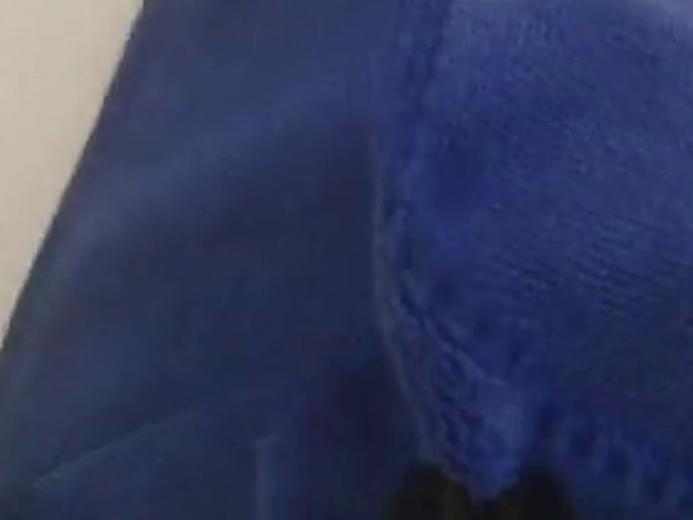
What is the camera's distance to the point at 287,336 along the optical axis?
219mm

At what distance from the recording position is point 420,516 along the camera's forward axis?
104mm

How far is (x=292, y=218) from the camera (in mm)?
222

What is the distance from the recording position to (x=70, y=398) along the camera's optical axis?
0.793 ft

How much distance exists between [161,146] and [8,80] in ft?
0.158

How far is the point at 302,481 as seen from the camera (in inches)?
8.34

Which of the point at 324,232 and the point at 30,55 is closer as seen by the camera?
the point at 324,232

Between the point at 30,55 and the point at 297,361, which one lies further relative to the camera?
the point at 30,55

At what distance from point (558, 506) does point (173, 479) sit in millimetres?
131

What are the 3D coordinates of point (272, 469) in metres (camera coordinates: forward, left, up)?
(0.215, 0.013, -0.036)

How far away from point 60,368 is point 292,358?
53 mm

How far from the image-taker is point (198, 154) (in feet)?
0.774

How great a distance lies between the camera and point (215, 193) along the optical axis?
0.759 feet

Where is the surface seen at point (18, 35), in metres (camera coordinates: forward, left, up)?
(0.271, 0.070, 0.048)

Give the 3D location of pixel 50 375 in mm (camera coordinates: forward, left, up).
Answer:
(246, 57, -23)

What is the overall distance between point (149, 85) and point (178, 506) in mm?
83

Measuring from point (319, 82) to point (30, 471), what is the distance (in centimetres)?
9.4

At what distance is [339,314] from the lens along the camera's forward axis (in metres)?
0.214

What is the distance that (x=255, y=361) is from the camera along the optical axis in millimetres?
221

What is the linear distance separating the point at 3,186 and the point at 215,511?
3.55 inches
